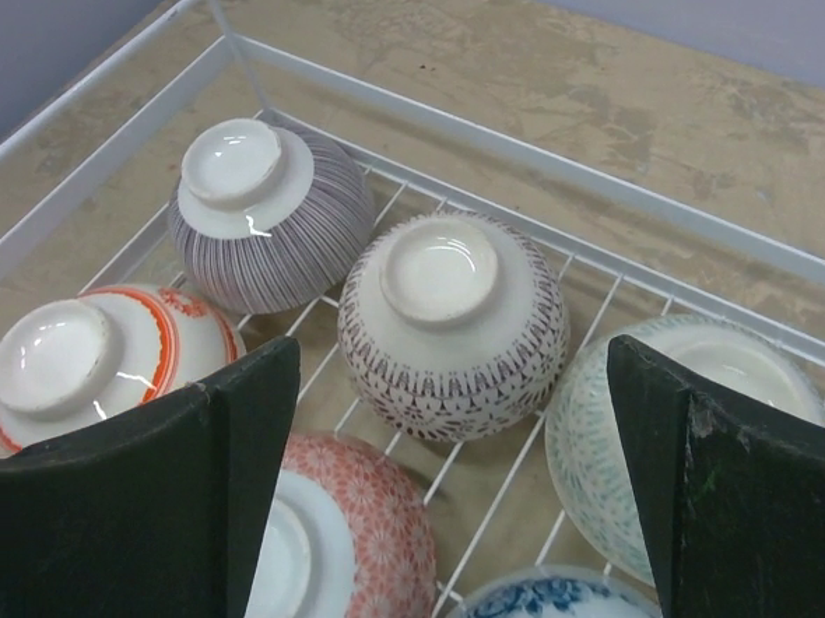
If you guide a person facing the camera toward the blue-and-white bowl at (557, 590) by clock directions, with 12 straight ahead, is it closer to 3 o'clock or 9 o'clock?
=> 9 o'clock
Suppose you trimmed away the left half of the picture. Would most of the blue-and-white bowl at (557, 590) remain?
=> yes
